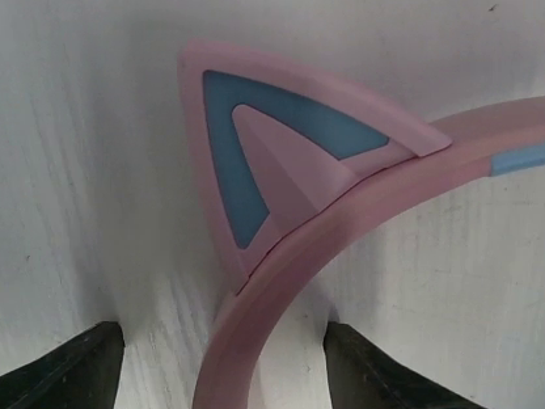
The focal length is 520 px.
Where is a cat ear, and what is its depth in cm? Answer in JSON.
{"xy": [286, 134], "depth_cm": 10.1}
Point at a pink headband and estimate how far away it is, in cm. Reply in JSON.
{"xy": [307, 159], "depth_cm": 10.2}
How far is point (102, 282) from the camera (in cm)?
14.5
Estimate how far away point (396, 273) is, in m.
0.144
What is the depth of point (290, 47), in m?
0.118
